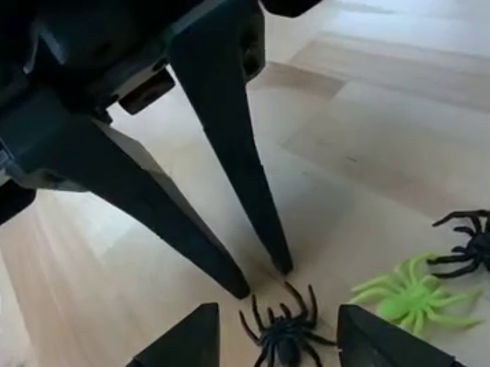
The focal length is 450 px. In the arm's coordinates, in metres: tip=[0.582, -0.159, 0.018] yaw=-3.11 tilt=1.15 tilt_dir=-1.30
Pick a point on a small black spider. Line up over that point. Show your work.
Small black spider: at (286, 337)
Spot straight below the gripper: (308, 355)
Error right in the image ~ -0.006 m
Error up in the image ~ 0.007 m
Image right, in the arm's axes = (cos(yaw), sin(yaw)) = (cos(-3.11), sin(-3.11)) = (-1.000, -0.032)
Image up, in the arm's axes = (-sin(yaw), cos(yaw)) = (0.032, -1.000)
Move = error right * image right + error up * image up = -0.006 * (-1.000, -0.032) + 0.007 * (0.032, -1.000) = (0.006, -0.007) m
Target = tip + move = (0.582, -0.159) + (0.006, -0.007) = (0.588, -0.166) m
Length of the move = sqrt(0.006**2 + (-0.007)**2) = 0.009 m
Already lined up (within 0.02 m)? 0.009 < 0.02, so yes
